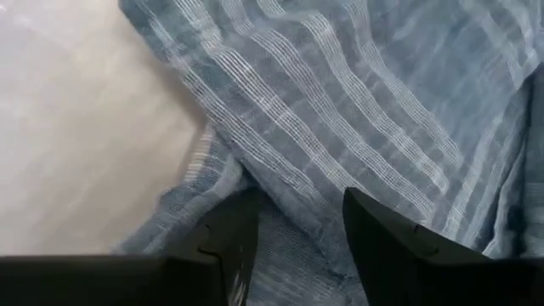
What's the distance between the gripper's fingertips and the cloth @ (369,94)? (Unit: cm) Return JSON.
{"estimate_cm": 5.4}
